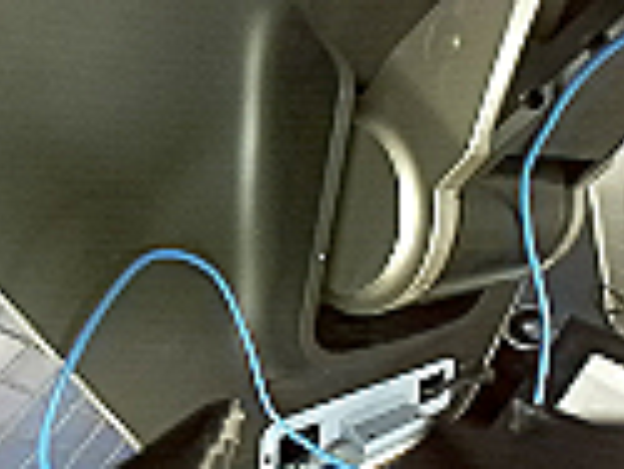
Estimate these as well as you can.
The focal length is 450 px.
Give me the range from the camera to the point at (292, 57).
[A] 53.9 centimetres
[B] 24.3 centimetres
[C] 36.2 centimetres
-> B
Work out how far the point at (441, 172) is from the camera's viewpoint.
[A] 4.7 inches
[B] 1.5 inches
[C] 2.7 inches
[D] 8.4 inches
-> D
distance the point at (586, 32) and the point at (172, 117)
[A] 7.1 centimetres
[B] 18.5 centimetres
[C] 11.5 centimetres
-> B
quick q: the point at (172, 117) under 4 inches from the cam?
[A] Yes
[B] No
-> B
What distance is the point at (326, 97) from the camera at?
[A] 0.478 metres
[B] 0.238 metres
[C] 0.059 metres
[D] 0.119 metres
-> B
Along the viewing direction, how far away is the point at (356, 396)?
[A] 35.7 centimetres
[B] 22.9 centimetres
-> A
